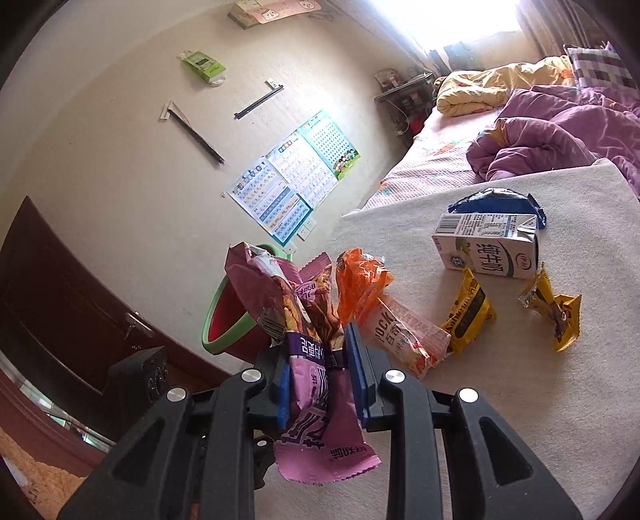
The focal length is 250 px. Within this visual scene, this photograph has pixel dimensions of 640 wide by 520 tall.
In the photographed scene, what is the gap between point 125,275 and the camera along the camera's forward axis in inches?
47.28

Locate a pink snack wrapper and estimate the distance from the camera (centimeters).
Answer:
(308, 404), 8.5 centimeters

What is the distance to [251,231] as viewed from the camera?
1.670 metres

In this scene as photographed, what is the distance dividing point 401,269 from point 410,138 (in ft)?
9.189

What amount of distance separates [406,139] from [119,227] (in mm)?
2920

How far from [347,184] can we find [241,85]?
127.4 centimetres

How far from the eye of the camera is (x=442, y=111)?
128.2cm

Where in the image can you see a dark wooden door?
(60, 300)

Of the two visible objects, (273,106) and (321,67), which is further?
(321,67)

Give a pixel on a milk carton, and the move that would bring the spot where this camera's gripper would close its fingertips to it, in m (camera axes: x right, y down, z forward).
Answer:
(488, 252), offset (0.158, -0.053, 0.065)

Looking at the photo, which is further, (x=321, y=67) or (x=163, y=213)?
(x=321, y=67)

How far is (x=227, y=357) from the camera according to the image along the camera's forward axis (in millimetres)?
1647

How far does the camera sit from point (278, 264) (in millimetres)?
120

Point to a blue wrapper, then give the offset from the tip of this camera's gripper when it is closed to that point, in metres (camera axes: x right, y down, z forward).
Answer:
(496,200), offset (0.198, -0.115, 0.089)

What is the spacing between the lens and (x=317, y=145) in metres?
1.893

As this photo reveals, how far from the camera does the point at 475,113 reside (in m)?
1.115

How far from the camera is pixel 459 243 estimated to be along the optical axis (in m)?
0.214

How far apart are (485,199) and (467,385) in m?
0.199

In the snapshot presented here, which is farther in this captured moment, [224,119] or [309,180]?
[309,180]

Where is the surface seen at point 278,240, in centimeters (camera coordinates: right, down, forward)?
(-31.3, -21.6, 178.9)

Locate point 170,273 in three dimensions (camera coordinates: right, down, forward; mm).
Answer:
(-969, 22, 1381)
